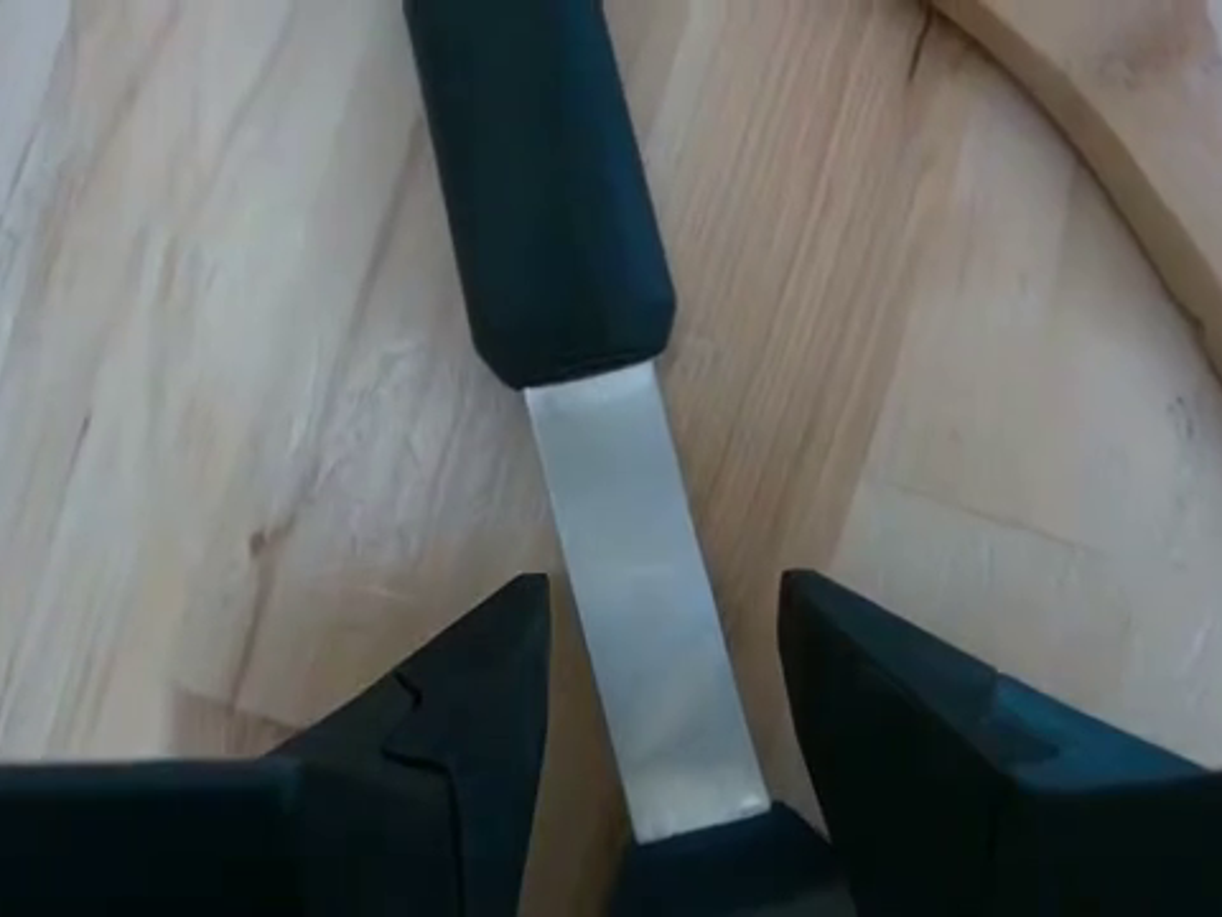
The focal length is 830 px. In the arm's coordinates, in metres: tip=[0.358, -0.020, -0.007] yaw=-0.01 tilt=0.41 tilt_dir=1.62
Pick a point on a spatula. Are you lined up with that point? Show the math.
Spatula: at (589, 406)
Where the gripper would land: (672, 610)
Offset right in the picture ≈ -0.010 m
Offset up in the picture ≈ 0.027 m
Picture right, in the arm's axes = (cos(yaw), sin(yaw)) = (cos(-0.01), sin(-0.01)) = (1.000, -0.010)
Picture up, in the arm's axes = (-sin(yaw), cos(yaw)) = (0.010, 1.000)
Move = offset right × picture right + offset up × picture up = -0.010 × (1.000, -0.010) + 0.027 × (0.010, 1.000) = (-0.010, 0.027) m
New position = tip + move = (0.358, -0.020) + (-0.010, 0.027) = (0.348, 0.007) m
Length of the move = √((-0.010)² + 0.027²) = 0.029 m
Lined up (within 0.02 m)? 0.029 ≥ 0.02, so no
